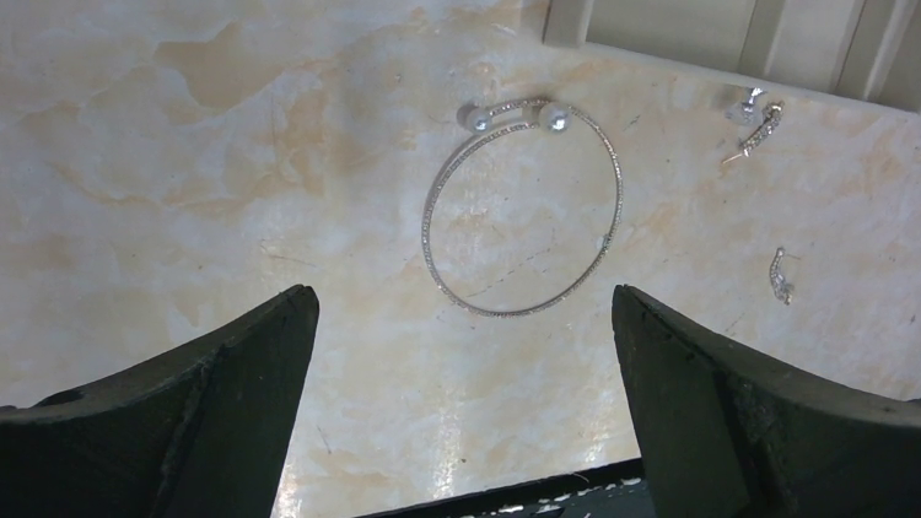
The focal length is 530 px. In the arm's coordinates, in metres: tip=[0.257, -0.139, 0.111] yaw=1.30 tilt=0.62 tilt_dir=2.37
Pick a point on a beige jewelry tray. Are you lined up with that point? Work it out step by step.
Beige jewelry tray: pixel (814, 14)
Where the gripper would land if lowered straight down: (389, 196)
Error right in the image ~ 0.231 m
Error up in the image ~ 0.081 m
Image right, in the arm's axes = (cos(yaw), sin(yaw)) = (cos(1.30), sin(1.30)) = (0.267, 0.964)
Image up, in the arm's axes = (-sin(yaw), cos(yaw)) = (-0.964, 0.267)
Move = error right * image right + error up * image up = 0.231 * (0.267, 0.964) + 0.081 * (-0.964, 0.267) = (-0.016, 0.244) m
Target = tip + move = (0.257, -0.139) + (-0.016, 0.244) = (0.241, 0.105) m
Length of the move = sqrt((-0.016)**2 + 0.244**2) = 0.245 m
Lined up (within 0.02 m)? 0.245 >= 0.02, so no
